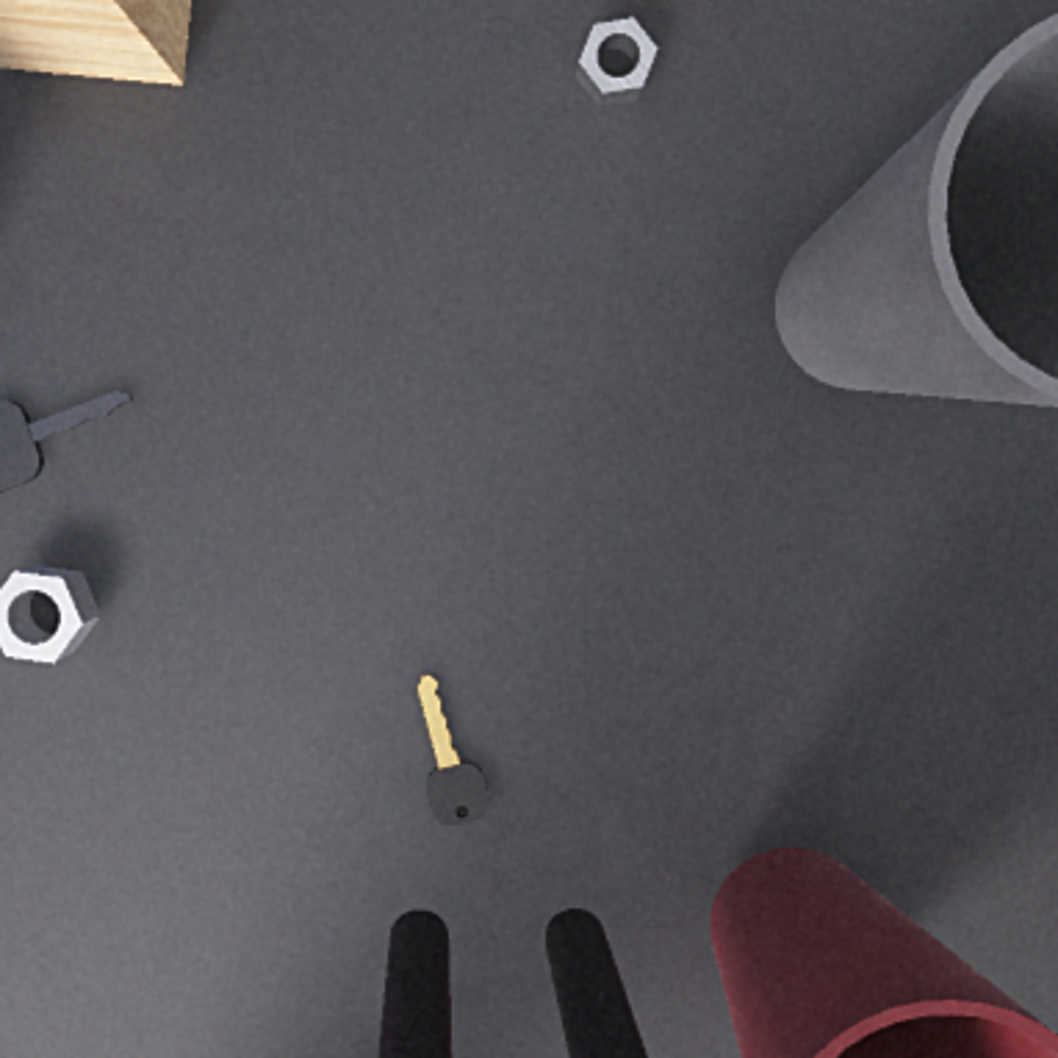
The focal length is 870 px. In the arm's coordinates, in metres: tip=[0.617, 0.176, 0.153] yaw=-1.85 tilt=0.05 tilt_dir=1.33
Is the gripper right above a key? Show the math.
Key: pixel (452, 774)
Spot straight below the gripper: (488, 716)
Gap right in the picture ≈ -0.011 m
Gap up in the picture ≈ -0.018 m
Picture right, in the arm's axes = (cos(yaw), sin(yaw)) = (cos(-1.85), sin(-1.85)) = (-0.276, -0.961)
Picture up, in the arm's axes = (-sin(yaw), cos(yaw)) = (0.961, -0.276)
Move = gap right × picture right + gap up × picture up = -0.011 × (-0.276, -0.961) + (-0.018) × (0.961, -0.276) = (-0.014, 0.016) m
New position = tip + move = (0.617, 0.176) + (-0.014, 0.016) = (0.603, 0.192) m
Length of the move = √((-0.014)² + 0.016²) = 0.021 m
Lined up (within 0.02 m)? 0.021 ≥ 0.02, so no
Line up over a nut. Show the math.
Nut: pixel (20, 619)
Spot straight below the gripper: (488, 716)
Gap right in the picture ≈ -0.143 m
Gap up in the picture ≈ 0.032 m
Picture right, in the arm's axes = (cos(yaw), sin(yaw)) = (cos(-1.85), sin(-1.85)) = (-0.276, -0.961)
Picture up, in the arm's axes = (-sin(yaw), cos(yaw)) = (0.961, -0.276)
Move = gap right × picture right + gap up × picture up = -0.143 × (-0.276, -0.961) + 0.032 × (0.961, -0.276) = (0.070, 0.129) m
New position = tip + move = (0.617, 0.176) + (0.070, 0.129) = (0.687, 0.305) m
Length of the move = √(0.070² + 0.129²) = 0.147 m
Lined up already (within 0.02 m)? 0.147 ≥ 0.02, so no
